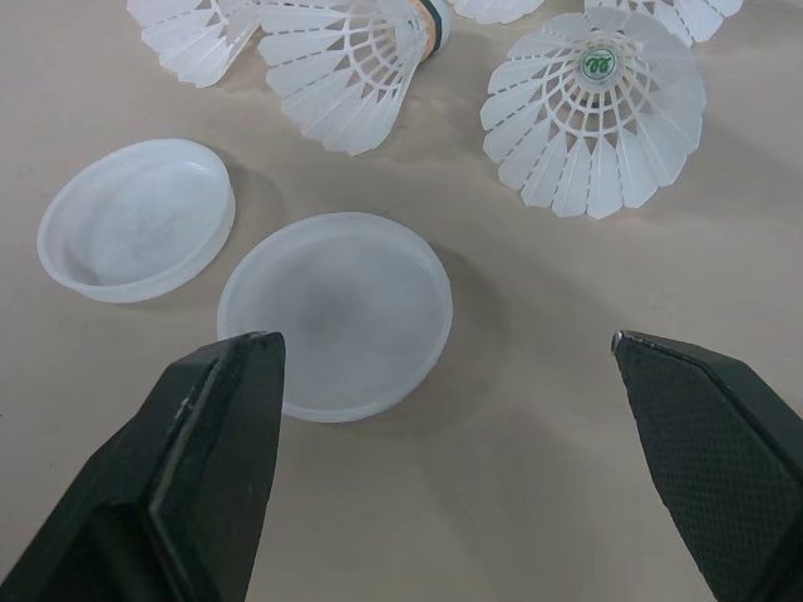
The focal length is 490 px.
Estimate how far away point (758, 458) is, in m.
0.06
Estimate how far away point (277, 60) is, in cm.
18.7
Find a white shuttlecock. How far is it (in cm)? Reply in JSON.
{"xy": [344, 57], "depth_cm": 18.3}
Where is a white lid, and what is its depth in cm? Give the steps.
Pixel: (143, 218)
Endpoints: (46, 269), (227, 179)
Span in pixels = √((227 - 46)² + (269 - 179)²) = 202 px
Real span ≈ 6.2 cm
Distance from the camera = focal length · real span / span in pixels = 490 · 6.2 / 202 = 15.0 cm
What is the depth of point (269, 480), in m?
0.08
